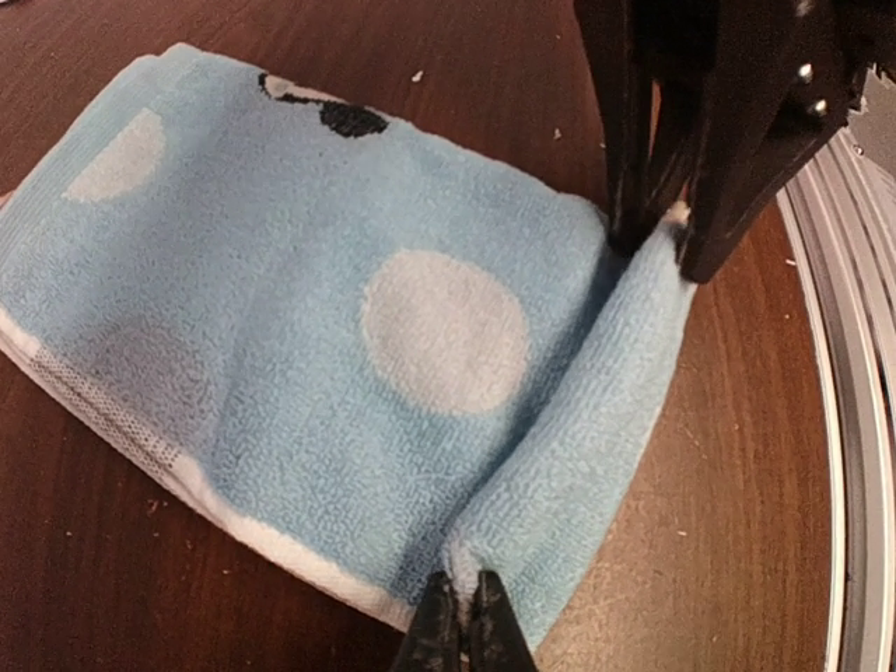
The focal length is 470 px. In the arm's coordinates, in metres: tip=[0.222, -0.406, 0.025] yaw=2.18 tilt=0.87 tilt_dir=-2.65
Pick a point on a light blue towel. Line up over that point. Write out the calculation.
Light blue towel: at (378, 349)
Going straight down, the gripper lands at: (456, 590)
Gap right in the picture ≈ -0.022 m
Gap up in the picture ≈ 0.056 m
Picture right, in the arm's axes = (cos(yaw), sin(yaw)) = (cos(2.18), sin(2.18)) = (-0.572, 0.820)
Picture up, in the arm's axes = (-sin(yaw), cos(yaw)) = (-0.820, -0.572)
Move = gap right × picture right + gap up × picture up = -0.022 × (-0.572, 0.820) + 0.056 × (-0.820, -0.572) = (-0.033, -0.050) m
Goal = tip + move = (0.222, -0.406) + (-0.033, -0.050) = (0.189, -0.456) m
Distance to move = √((-0.033)² + (-0.050)²) = 0.060 m
Lined up to begin with (within 0.02 m)? 0.060 ≥ 0.02, so no
